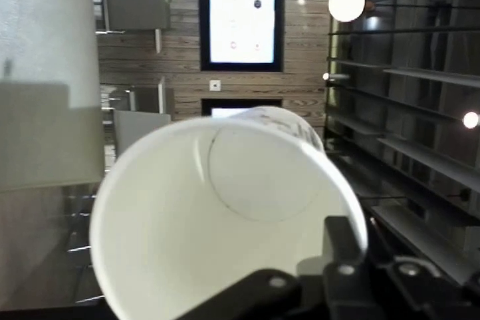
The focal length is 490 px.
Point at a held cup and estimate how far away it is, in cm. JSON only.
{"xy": [201, 249], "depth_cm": 21.0}
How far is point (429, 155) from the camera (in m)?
3.168
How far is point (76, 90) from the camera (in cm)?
55.4
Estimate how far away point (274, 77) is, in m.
3.776
